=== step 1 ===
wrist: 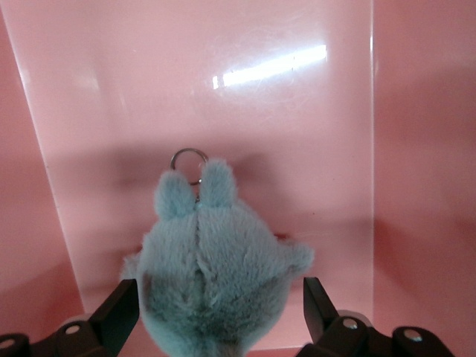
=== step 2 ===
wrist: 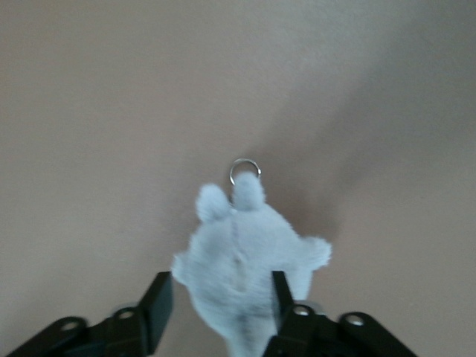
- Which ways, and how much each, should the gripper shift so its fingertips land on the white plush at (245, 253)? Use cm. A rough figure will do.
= right 1, up 1 and forward 2
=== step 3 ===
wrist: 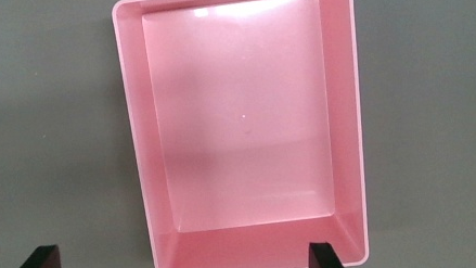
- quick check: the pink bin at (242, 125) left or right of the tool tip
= right
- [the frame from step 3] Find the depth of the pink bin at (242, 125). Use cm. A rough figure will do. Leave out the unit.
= 54
